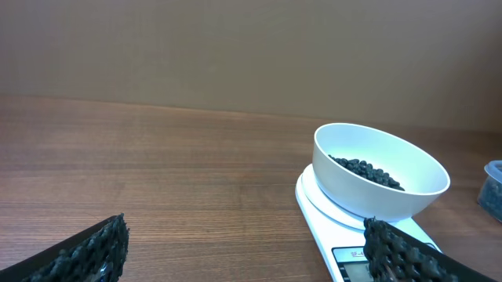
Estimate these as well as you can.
<question>Give the straight-line distance between the scale seen at x=335, y=225 and the tool tip.</question>
<answer>9.9 inches</answer>
<question>What's the fingertip-to-target distance if the target is the bowl seen at x=349, y=141?</question>
<answer>13.8 inches</answer>
